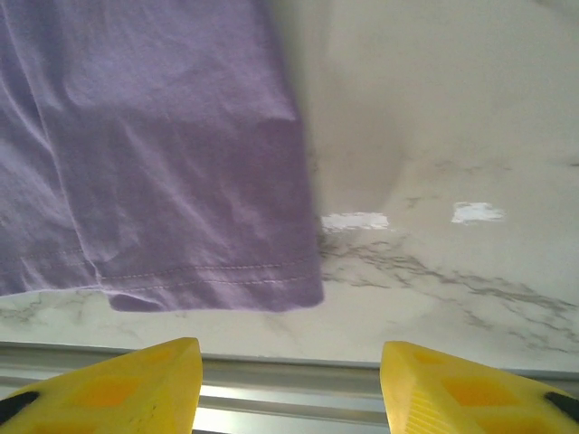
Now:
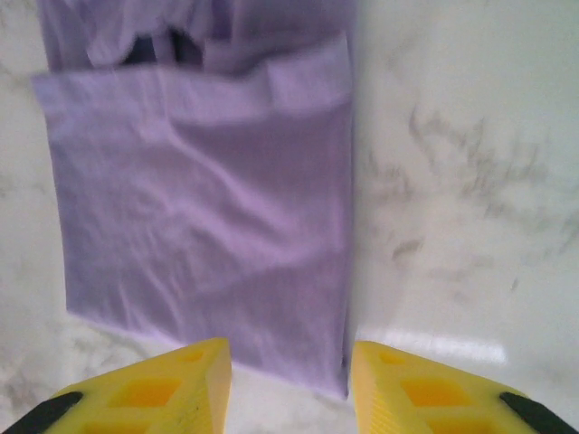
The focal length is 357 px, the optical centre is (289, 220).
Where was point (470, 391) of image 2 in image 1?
on the gripper
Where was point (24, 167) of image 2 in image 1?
out of view
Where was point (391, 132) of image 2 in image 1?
out of view
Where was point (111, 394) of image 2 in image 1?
on the gripper
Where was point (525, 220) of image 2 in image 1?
out of view
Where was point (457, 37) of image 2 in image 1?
out of view
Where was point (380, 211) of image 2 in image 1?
out of view
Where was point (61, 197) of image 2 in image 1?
out of view
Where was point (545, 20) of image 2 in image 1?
out of view
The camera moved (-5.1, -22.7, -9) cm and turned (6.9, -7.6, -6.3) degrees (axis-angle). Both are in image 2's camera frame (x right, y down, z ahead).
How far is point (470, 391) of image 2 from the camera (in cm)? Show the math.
In image 1: it moves with the camera, so can't triangulate
Estimated depth ≈ 6.5 cm
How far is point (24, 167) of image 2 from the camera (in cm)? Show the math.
In image 1: out of view, so can't triangulate
Estimated depth ≈ 28.1 cm
